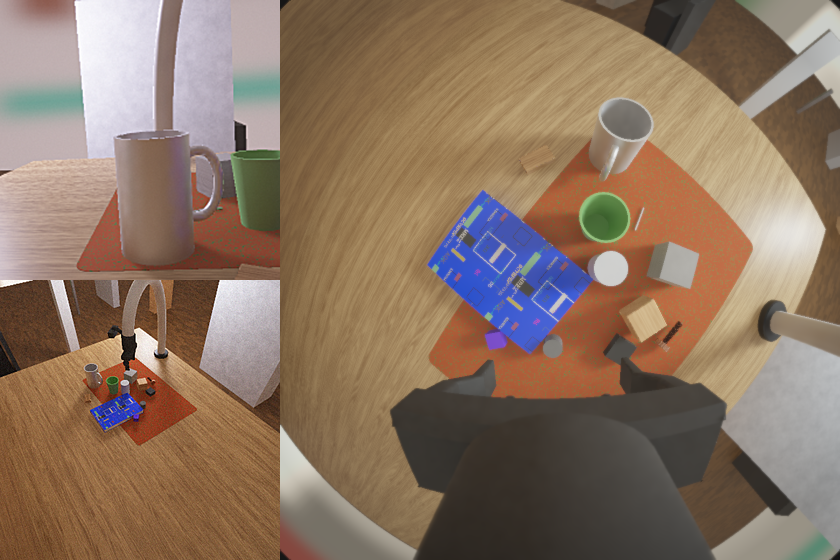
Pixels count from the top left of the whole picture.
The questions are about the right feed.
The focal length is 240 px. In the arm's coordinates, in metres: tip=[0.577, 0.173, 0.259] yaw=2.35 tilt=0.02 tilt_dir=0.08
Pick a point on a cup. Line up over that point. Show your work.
Cup: pixel (604, 217)
Going straight down, the gripper lands at: (558, 308)
Offset right in the image ~ 0.073 m
Offset up in the image ~ 0.138 m
Image right, in the arm's axes = (cos(yaw), sin(yaw)) = (cos(2.35), sin(2.35)) = (-0.703, 0.711)
Image up, in the arm's axes = (-sin(yaw), cos(yaw)) = (-0.711, -0.703)
Move = offset right * image right + offset up * image up = 0.073 * (-0.703, 0.711) + 0.138 * (-0.711, -0.703) = (-0.149, -0.045) m
New position = tip + move = (0.577, 0.173) + (-0.149, -0.045) = (0.428, 0.128) m
Distance to move = sqrt((-0.149)**2 + (-0.045)**2) = 0.156 m
Lined up before the move (within 0.02 m)? 0.156 >= 0.02, so no
